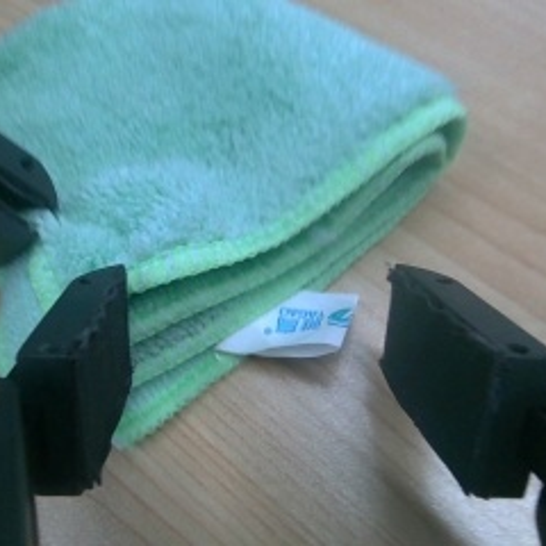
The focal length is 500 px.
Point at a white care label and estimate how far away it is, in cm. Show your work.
Position in the image: (301, 331)
Edges: (287, 301), (287, 356)
Apparent size = 356 − 301 = 55 px
True size ≈ 1.4 cm
Depth = focal length × true size ÷ apparent size = 500 × 1.4 ÷ 55 = 12.7 cm
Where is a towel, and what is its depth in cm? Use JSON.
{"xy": [242, 137], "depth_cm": 12.9}
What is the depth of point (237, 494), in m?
0.109
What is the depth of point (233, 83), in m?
0.137
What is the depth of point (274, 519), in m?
0.106
